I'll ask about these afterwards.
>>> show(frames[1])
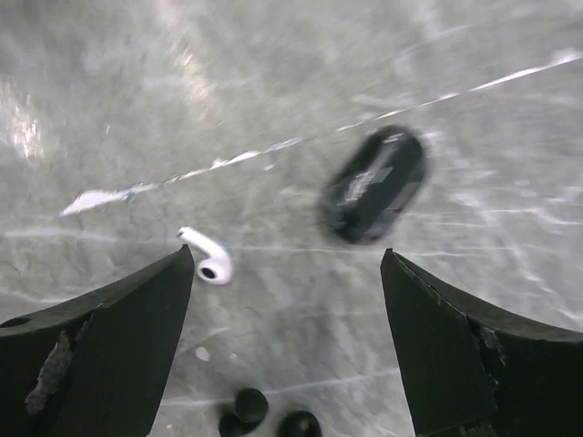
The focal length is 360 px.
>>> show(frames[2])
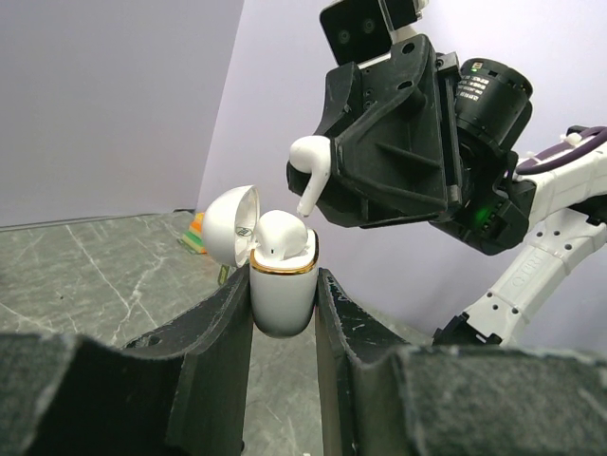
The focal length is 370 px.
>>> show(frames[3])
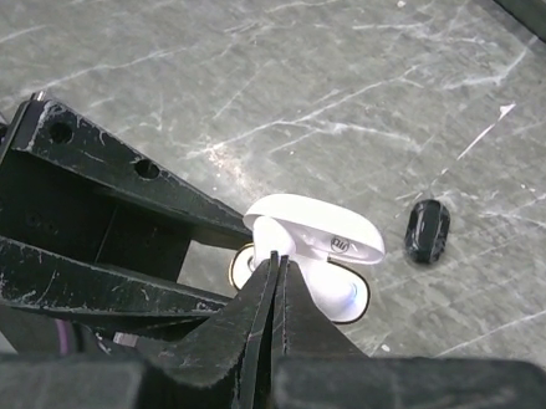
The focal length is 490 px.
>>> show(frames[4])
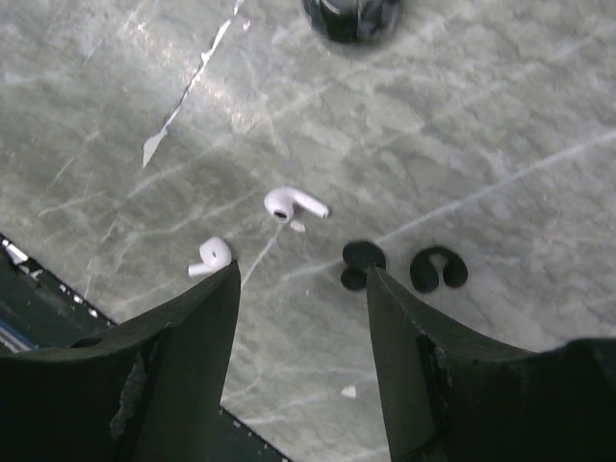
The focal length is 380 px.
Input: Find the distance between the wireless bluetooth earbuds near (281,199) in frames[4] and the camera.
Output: 18.2 cm
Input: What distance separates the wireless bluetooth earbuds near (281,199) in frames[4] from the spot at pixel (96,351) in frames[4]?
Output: 12.2 cm
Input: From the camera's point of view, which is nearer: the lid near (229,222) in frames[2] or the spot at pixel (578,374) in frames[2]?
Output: the spot at pixel (578,374) in frames[2]
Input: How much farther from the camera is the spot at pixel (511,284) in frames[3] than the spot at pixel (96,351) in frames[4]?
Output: 41.0 cm
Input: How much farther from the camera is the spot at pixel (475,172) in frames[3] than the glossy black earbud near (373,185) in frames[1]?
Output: 34.3 cm
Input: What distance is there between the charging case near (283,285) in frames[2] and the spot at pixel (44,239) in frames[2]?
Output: 71.2 cm
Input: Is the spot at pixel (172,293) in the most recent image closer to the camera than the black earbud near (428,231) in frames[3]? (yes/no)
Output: yes
